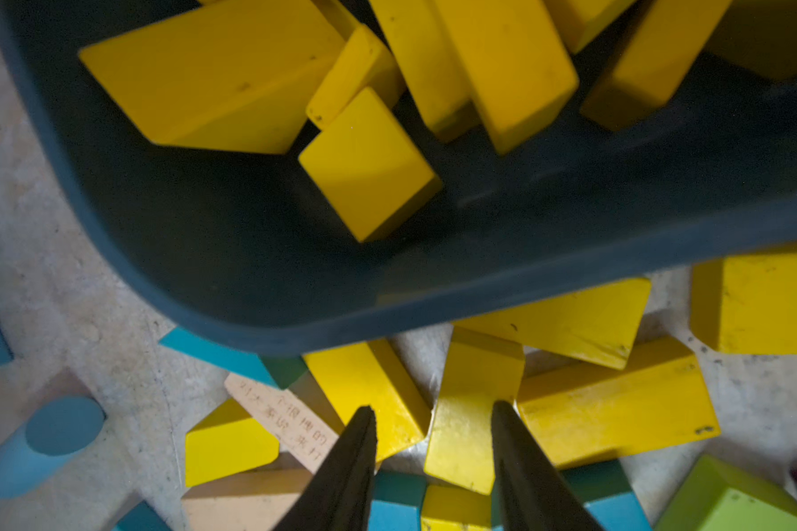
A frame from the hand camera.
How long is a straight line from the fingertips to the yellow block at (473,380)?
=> Around 0.8 inches, I'd say.
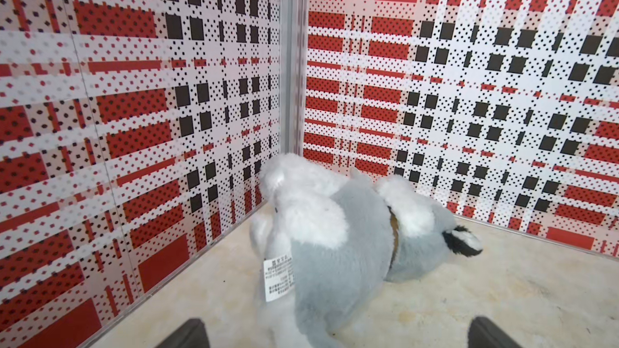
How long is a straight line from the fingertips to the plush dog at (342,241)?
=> Around 5.0 inches, I'd say.
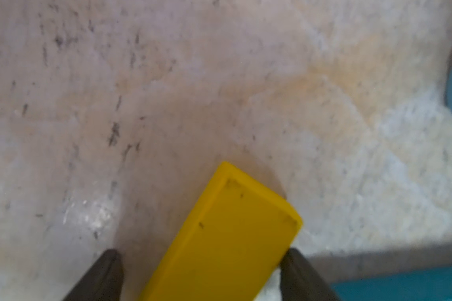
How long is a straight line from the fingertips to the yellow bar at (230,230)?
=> Around 0.8 inches, I'd say.
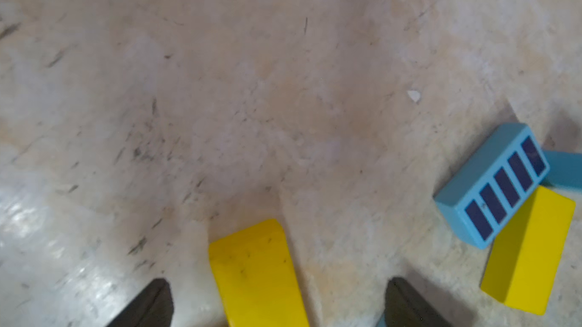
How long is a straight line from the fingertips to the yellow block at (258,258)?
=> Around 0.6 inches, I'd say.
